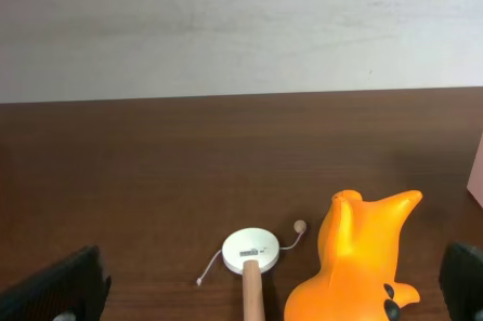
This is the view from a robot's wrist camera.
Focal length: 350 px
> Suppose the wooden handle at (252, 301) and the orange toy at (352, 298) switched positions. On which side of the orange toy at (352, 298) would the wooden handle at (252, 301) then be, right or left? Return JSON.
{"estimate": "right"}
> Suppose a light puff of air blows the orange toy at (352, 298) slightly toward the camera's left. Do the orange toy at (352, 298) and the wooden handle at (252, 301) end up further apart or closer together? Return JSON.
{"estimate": "closer together"}
